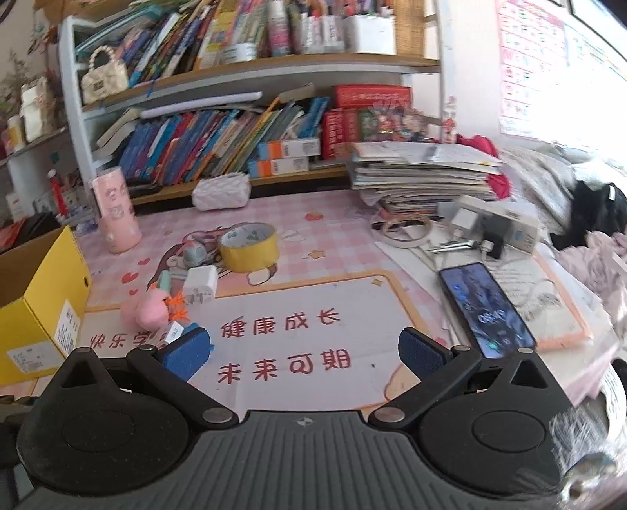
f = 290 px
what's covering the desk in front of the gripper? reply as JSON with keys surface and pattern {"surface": "desk mat", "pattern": "pink and white checks with Chinese text"}
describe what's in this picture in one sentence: A black two-fingered gripper reaches over a cluttered desk with a pink checked mat, a roll of yellow tape, a phone, a yellow box and a stack of papers, with shelves of books behind.
I'd like the distance from the camera to pixel (245,256). A rough figure will do. Roughly 0.41 m.
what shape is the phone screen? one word Rectangular
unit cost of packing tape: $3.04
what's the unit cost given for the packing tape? $3.04 per unit
